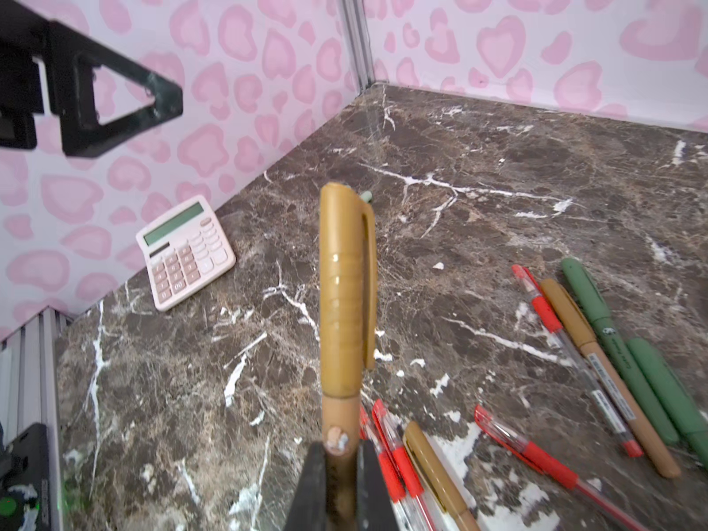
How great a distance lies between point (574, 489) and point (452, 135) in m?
0.403

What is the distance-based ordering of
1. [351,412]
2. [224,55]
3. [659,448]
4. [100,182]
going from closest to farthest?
1. [351,412]
2. [659,448]
3. [100,182]
4. [224,55]

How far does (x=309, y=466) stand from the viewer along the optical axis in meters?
0.078

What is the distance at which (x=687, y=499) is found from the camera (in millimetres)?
187

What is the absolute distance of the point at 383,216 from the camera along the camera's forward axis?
0.390 meters

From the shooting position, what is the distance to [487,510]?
0.203 m

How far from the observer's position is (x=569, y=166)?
0.361 metres

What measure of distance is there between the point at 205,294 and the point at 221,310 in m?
0.041

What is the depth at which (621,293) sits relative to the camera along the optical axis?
265 mm

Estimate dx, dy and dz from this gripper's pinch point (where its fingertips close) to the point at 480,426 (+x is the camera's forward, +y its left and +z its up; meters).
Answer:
(0.133, -0.094, -0.061)

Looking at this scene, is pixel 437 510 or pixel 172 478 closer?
pixel 437 510

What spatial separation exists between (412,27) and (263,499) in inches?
26.39

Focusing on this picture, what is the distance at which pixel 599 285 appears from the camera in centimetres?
27.3

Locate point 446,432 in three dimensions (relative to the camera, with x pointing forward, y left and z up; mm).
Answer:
(234, -71, -120)

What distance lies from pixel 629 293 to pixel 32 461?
594 mm

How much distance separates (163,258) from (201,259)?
0.067 meters

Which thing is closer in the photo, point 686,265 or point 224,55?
point 686,265

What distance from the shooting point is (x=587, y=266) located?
0.286 metres

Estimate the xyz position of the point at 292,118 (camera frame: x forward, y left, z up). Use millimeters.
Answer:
(615, 130, 286)

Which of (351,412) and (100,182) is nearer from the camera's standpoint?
(351,412)

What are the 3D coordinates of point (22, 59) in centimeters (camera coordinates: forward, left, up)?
(14.9, 17.8, 10.3)

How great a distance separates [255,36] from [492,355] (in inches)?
22.98

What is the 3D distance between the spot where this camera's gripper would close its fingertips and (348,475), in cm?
1.1

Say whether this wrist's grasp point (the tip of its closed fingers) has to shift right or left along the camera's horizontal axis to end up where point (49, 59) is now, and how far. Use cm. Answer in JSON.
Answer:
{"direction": "left", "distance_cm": 16.9}

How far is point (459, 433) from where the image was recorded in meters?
0.232

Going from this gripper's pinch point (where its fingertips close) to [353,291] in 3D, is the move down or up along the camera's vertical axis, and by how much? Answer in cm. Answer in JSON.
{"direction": "up", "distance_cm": 4.4}

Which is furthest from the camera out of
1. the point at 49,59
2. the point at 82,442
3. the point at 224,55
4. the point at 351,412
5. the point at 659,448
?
the point at 224,55
